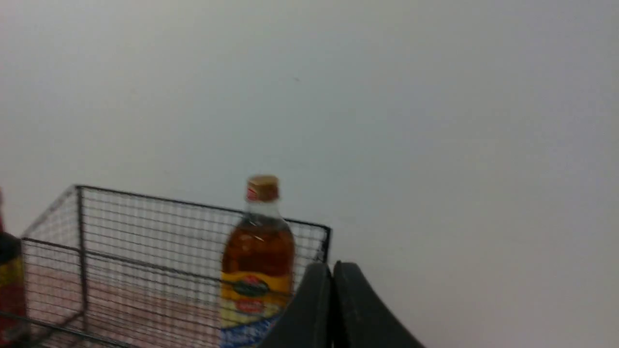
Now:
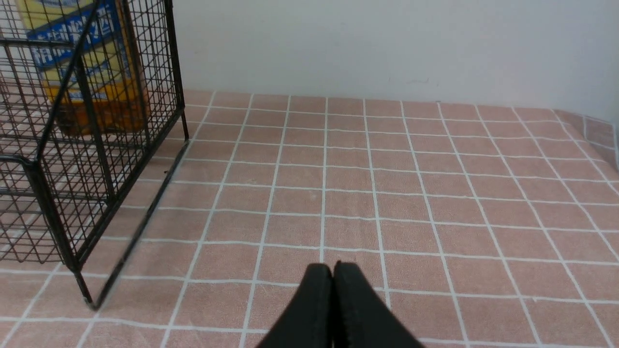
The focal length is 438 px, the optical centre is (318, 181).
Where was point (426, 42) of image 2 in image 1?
[537, 334]
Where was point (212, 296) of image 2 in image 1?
out of view
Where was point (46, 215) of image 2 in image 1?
out of view
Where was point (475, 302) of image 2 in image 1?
out of view
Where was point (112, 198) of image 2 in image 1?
out of view
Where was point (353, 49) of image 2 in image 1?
[467, 328]
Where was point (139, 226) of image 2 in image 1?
out of view
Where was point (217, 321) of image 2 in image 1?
out of view
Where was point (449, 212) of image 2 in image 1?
out of view
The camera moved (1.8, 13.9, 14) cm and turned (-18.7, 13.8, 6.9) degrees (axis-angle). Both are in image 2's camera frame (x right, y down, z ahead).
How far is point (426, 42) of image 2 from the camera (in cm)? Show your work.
Same point in image 1: (537, 334)
Lens distortion: small
Without the rotation = (537, 334) rotated by (18.7, -13.8, -6.9) degrees = (416, 161)
Disparity in y = 161 − 42 = 119 px
Pixels from centre = 161 − 181 = -20 px
Depth = (focal length × move down − pixels from centre × move ahead) ÷ disparity = (438 × 13.9 − (-20) × 14) ÷ 119 = (6088.2 − (-280)) ÷ 119 = 6368.2 ÷ 119 = 53.5 cm
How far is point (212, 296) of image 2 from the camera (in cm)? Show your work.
Same point in image 1: out of view, so can't triangulate
Depth ≈ 31.2 cm
